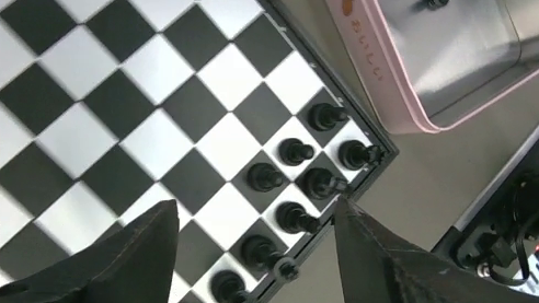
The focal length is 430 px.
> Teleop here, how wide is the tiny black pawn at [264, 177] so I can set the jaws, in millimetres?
25mm
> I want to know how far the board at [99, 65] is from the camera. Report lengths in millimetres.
279mm
